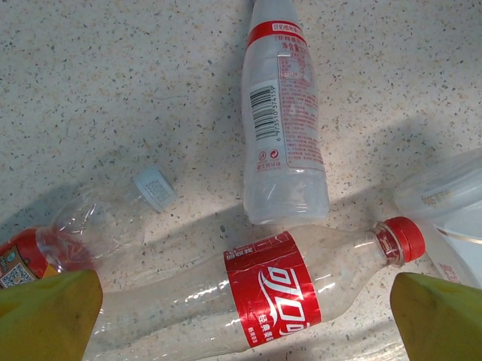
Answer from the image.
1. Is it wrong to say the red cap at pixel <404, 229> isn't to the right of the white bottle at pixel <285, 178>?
yes
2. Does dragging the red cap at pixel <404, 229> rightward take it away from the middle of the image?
yes
